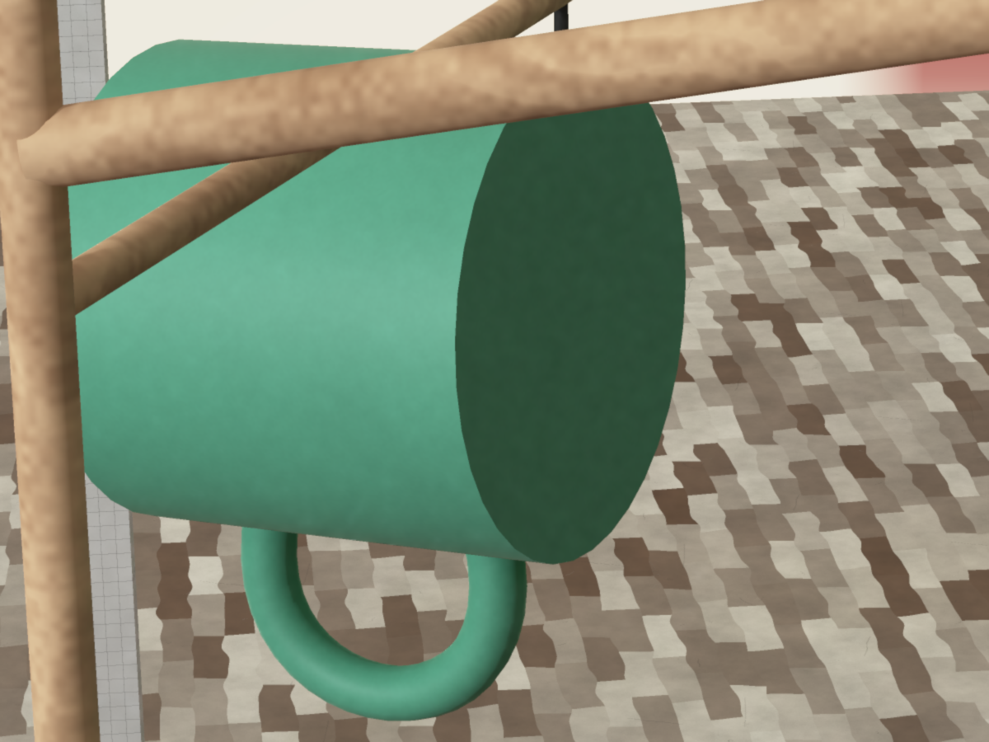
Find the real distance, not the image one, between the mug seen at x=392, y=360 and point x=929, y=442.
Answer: roughly 2.86 m
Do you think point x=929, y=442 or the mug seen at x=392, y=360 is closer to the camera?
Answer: the mug seen at x=392, y=360
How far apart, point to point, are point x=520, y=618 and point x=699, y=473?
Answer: roughly 2.71 m
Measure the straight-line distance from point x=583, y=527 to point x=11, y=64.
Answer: roughly 0.19 m
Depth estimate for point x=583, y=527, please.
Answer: roughly 0.59 m
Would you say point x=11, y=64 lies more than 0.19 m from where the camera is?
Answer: yes
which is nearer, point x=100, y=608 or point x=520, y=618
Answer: point x=520, y=618
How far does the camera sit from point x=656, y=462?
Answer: roughly 3.34 m
